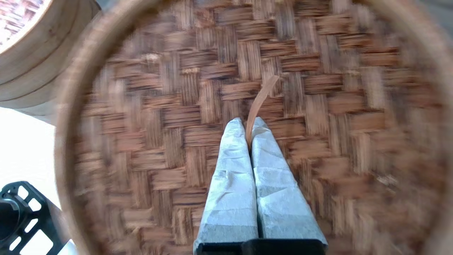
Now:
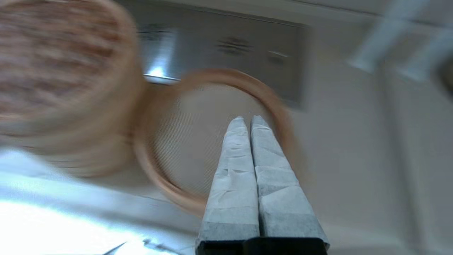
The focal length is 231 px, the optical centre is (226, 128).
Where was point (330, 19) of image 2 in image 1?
out of view
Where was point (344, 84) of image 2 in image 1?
out of view
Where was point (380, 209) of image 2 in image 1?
out of view
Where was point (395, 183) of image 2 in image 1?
out of view
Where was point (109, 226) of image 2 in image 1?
out of view
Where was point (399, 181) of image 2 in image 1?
out of view
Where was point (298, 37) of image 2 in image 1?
out of view
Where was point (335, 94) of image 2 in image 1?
out of view
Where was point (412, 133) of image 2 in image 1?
out of view
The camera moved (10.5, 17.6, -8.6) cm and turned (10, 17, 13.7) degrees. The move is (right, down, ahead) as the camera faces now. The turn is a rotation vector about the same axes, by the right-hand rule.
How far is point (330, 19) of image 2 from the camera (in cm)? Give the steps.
Same point in image 1: out of view, so can't triangulate
Depth by eye ≈ 79.9 cm
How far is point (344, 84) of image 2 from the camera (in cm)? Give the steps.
Same point in image 1: out of view, so can't triangulate
Depth by eye ≈ 67.0 cm
